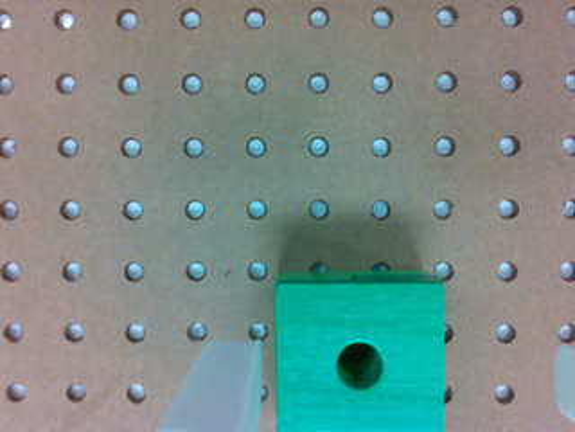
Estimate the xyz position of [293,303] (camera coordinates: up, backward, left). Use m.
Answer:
(-0.031, -0.196, -0.002)

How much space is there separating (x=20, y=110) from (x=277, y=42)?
0.107 m

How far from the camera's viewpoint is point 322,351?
19.6 centimetres

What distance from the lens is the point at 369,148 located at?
0.221 metres

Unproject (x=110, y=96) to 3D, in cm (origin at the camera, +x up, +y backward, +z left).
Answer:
(4.7, -22.2, 7.1)

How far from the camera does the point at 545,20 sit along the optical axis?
218 millimetres

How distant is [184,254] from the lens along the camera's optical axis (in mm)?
225

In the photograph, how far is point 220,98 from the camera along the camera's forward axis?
8.71 inches

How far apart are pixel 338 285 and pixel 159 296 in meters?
0.078

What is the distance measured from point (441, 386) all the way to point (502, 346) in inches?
1.79

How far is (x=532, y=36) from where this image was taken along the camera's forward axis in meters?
0.218

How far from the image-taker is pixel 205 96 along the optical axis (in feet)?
0.726

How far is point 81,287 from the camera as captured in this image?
22.7 cm

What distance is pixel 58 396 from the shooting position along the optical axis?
0.757ft

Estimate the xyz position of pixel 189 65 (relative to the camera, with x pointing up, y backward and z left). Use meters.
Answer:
(0.059, -0.221, 0.040)

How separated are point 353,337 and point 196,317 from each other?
0.225 feet

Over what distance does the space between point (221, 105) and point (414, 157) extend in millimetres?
80

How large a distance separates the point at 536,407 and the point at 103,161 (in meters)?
0.203
